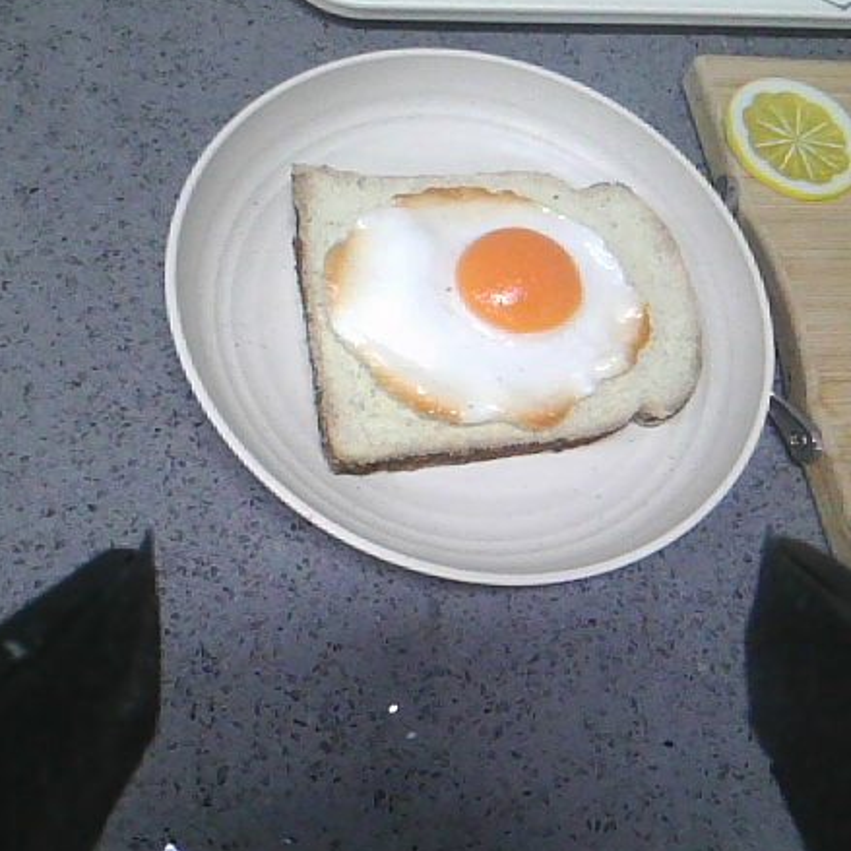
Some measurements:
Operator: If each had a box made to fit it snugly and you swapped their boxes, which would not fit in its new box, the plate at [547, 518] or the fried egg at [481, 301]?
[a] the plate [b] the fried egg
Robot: a
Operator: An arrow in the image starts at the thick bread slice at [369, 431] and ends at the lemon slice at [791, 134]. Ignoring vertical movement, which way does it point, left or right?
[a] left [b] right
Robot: b
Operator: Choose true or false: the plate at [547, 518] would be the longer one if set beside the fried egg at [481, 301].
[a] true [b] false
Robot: a
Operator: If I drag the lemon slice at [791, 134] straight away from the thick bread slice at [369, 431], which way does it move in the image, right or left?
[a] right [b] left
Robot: a
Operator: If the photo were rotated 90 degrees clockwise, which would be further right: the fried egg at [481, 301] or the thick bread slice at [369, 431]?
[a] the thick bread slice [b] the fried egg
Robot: b
